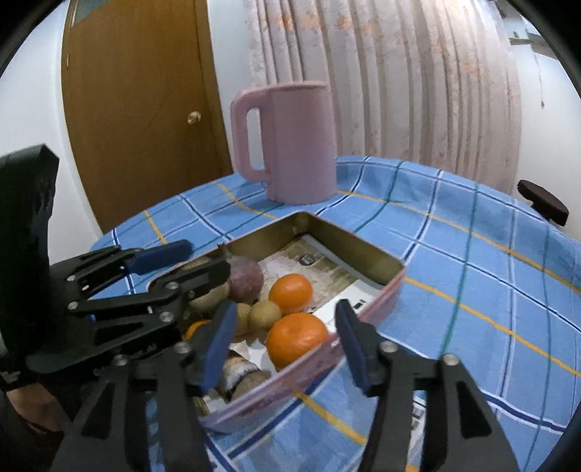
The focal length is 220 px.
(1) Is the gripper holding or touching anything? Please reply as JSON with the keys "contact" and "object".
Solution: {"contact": true, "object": "pinkish container of round orange and brown items"}
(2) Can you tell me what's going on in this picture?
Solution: A black gripper is reaching toward a pinkish container of round orange and brown items on a table with a blue checked cover, with a pink mug behind it and a curtain and a wooden door in the background.
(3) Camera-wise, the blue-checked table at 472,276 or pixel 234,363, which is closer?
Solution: pixel 234,363
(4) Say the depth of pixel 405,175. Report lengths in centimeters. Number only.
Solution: 34.4
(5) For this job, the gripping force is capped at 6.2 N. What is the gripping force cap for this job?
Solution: The gripping force is capped at 6.2 N.
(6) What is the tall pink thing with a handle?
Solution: A pink mug or pitcher
